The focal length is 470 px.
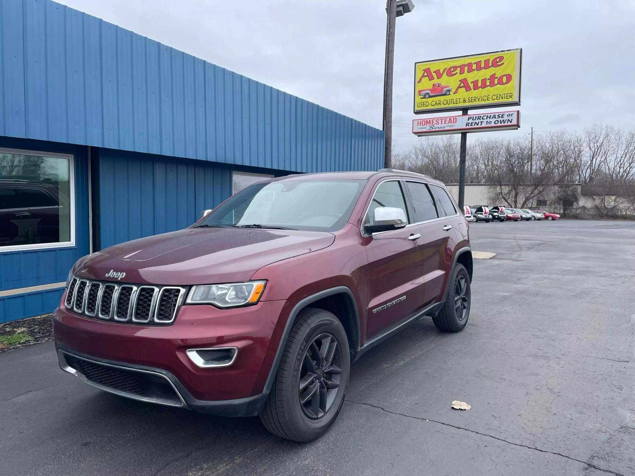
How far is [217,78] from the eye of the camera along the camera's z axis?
9117 millimetres

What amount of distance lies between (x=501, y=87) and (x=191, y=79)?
18.4m

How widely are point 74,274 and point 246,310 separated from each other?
4.66ft

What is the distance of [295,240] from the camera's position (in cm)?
333

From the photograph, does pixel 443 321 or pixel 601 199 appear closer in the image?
pixel 443 321

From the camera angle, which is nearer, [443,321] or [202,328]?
[202,328]

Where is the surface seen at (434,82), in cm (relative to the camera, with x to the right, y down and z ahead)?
(599, -797, 2417)

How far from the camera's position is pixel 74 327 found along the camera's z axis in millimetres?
2971

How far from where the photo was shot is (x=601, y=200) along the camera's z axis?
62688 mm

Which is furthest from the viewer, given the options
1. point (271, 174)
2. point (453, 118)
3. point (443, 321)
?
point (453, 118)

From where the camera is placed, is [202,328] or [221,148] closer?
[202,328]

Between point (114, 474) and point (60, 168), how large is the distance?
18.0 ft

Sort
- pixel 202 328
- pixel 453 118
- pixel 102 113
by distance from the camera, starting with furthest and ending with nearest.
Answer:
pixel 453 118
pixel 102 113
pixel 202 328

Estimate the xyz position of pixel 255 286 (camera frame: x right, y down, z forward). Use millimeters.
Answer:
(-368, 285, 2783)

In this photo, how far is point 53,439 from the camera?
329cm

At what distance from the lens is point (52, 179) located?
693 centimetres

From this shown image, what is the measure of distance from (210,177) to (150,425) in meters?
6.81

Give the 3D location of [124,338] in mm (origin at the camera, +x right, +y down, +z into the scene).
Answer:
(-1108, 575, 2709)

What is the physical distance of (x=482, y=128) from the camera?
79.7 ft

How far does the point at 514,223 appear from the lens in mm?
45781

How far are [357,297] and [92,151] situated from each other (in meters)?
5.68

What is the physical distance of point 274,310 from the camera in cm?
279

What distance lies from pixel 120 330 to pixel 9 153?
4.98 meters
